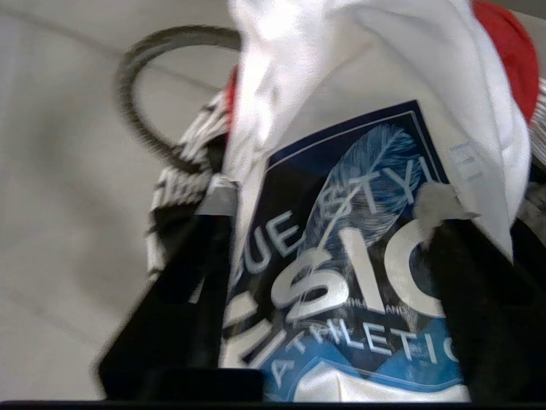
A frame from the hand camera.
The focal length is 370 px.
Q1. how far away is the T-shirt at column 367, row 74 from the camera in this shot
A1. 13.8 cm

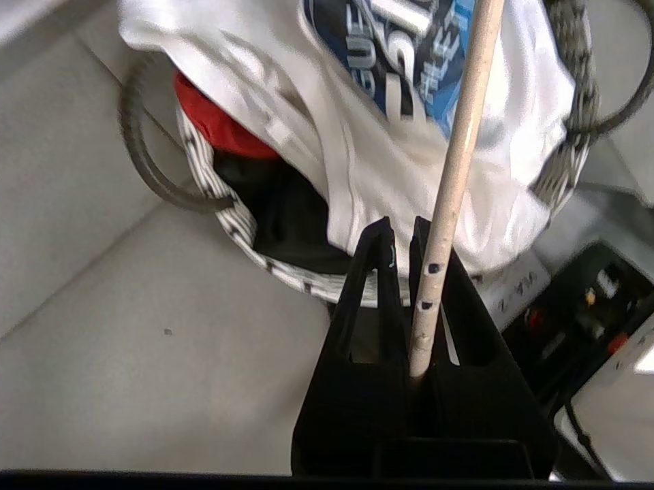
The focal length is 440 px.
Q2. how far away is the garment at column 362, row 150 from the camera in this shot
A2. 30.8 cm

